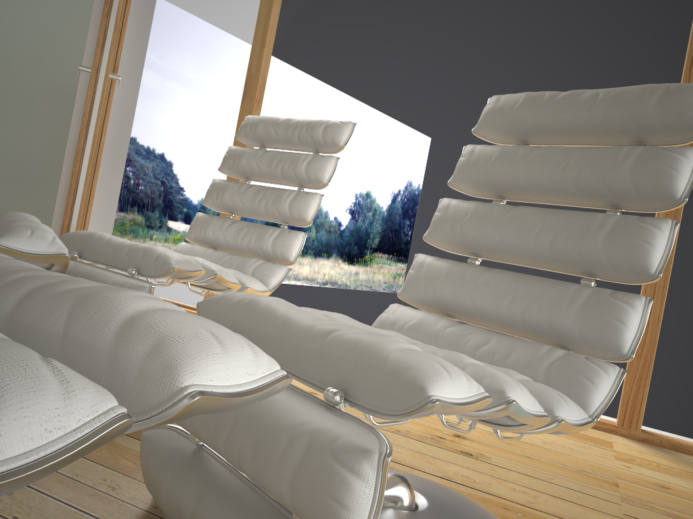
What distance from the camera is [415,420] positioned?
1887 mm

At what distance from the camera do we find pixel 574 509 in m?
1.39

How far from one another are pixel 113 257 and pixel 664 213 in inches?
75.3

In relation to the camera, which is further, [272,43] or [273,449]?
[272,43]

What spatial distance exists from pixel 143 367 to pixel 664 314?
7.25 ft

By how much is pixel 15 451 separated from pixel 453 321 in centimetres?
105

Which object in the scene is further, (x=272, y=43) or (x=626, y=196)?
(x=272, y=43)

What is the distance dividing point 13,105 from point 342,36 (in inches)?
76.0

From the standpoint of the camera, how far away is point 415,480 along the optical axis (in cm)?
124

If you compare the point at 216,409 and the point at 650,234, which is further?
the point at 650,234

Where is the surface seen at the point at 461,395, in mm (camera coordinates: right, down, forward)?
(140, 189, 734)

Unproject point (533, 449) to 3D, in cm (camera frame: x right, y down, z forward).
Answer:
(57, 63, 181)

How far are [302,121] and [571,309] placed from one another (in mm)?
1499

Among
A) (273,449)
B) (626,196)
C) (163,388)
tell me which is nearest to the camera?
(163,388)

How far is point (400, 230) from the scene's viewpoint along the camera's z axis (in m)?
2.60

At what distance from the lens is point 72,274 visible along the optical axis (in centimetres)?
173

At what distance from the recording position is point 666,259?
43.2 inches

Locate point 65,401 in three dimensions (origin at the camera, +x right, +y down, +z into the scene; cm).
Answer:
(-15, 9, 33)

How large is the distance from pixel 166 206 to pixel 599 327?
1851 centimetres

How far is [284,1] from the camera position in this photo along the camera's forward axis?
2.90m

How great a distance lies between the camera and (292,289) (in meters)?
2.77

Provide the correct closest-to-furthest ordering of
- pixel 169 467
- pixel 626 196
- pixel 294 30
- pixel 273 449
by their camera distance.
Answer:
pixel 273 449
pixel 169 467
pixel 626 196
pixel 294 30

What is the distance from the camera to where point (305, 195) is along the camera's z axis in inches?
85.7
